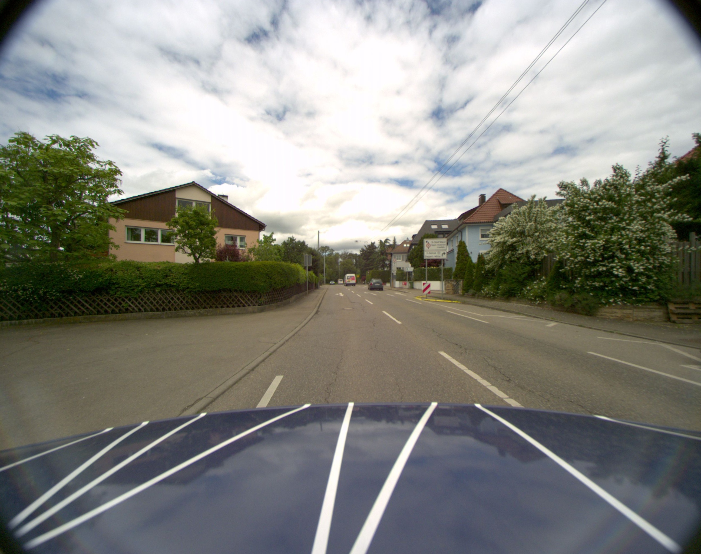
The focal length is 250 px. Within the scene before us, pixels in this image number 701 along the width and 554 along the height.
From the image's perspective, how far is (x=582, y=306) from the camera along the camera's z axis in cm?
916

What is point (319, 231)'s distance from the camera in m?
36.2

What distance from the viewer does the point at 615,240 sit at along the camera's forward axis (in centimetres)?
803

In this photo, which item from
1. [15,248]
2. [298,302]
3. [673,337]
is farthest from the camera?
[298,302]

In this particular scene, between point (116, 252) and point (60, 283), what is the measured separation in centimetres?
1128

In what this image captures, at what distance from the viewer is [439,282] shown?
2860cm

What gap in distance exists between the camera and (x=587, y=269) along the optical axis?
29.7ft

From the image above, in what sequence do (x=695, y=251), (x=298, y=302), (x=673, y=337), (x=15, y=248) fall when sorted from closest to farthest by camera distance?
(x=673, y=337) → (x=15, y=248) → (x=695, y=251) → (x=298, y=302)

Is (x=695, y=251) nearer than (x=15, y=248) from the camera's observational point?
No

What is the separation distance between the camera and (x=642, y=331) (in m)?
7.46

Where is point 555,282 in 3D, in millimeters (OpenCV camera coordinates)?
(9054, 116, 10970)

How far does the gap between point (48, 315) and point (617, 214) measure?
20147 mm

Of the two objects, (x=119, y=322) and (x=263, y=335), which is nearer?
(x=263, y=335)

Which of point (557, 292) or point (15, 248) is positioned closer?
point (15, 248)

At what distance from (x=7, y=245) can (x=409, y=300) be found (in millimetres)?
18404

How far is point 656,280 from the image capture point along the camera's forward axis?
8.16 m

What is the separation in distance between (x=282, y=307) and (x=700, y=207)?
17185mm

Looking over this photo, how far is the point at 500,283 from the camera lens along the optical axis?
576 inches

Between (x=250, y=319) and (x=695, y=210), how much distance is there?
17.6 metres

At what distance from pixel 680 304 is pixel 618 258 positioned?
2383 mm

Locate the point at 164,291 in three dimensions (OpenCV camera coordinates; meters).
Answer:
(-7.32, 0.47, 9.63)

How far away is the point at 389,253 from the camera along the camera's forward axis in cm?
6453

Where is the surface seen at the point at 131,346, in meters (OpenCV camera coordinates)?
(-6.03, 1.82, 6.73)
